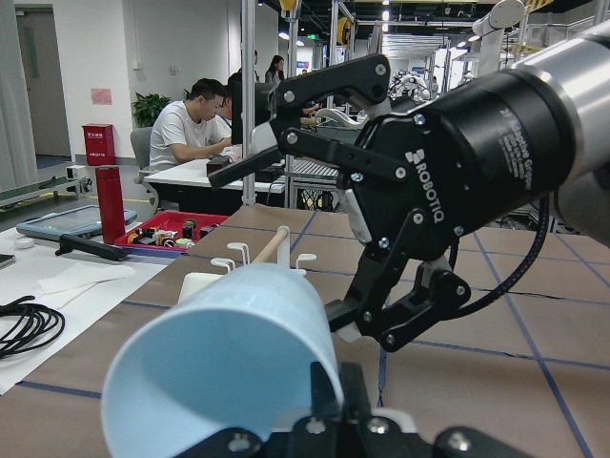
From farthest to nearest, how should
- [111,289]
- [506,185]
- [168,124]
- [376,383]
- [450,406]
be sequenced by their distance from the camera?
[168,124] > [111,289] > [376,383] > [450,406] > [506,185]

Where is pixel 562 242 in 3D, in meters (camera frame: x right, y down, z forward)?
(0.718, 0.034, 1.240)

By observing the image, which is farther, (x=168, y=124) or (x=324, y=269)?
(x=168, y=124)

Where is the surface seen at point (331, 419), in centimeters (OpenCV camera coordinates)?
(0.6, 5.0, 11.8)

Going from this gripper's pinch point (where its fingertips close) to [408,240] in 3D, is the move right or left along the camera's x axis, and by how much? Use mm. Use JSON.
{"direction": "right", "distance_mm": 41}

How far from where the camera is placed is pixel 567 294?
3.028ft

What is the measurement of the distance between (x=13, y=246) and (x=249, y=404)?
1.30 m

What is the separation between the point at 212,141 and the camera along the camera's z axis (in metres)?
2.95

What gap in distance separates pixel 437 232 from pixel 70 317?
2.871ft

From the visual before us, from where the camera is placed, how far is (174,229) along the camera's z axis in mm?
1370

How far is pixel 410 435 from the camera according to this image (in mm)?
113

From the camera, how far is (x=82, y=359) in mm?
641

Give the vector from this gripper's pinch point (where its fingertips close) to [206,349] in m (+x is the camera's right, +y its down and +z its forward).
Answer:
(-0.058, -0.004, 0.040)

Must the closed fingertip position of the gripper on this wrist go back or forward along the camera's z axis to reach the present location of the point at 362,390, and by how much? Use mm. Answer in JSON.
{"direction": "back", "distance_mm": 24}

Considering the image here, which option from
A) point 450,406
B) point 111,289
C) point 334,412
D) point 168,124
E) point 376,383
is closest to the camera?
point 334,412

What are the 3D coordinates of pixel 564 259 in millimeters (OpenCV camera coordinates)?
(651, 71, 1117)

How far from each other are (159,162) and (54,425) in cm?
244.0

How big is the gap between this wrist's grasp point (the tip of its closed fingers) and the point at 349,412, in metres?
0.04

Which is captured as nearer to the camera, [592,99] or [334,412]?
[334,412]

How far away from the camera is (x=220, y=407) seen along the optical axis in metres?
0.19

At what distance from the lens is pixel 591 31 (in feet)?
0.81

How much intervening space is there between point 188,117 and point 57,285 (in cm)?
197.2

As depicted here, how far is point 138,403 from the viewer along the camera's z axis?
166 millimetres

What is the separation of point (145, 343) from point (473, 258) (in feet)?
3.42

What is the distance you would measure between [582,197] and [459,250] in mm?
925

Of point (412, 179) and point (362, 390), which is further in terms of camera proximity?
point (412, 179)

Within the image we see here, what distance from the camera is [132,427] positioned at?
16.0 centimetres
